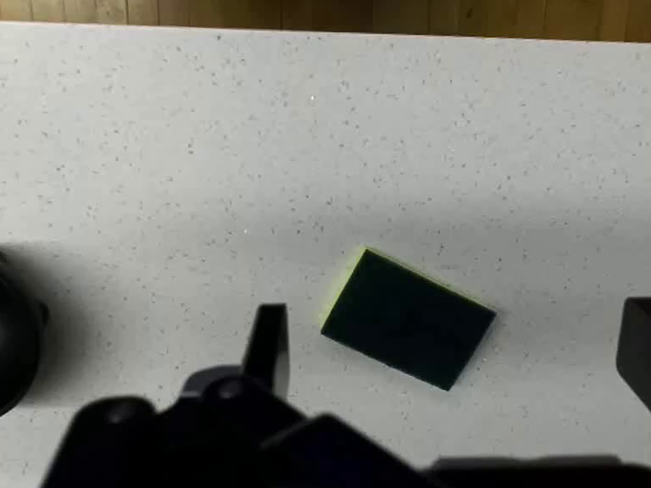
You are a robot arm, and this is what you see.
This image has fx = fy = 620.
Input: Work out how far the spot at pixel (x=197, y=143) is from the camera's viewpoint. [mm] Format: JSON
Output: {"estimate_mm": 416}
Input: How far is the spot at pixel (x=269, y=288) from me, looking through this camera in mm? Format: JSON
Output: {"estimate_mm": 447}
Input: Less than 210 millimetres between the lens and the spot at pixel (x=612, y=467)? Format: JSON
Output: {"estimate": true}
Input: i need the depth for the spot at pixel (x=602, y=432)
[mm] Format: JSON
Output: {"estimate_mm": 501}
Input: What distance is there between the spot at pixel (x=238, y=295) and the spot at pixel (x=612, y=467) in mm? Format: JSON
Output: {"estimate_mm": 371}
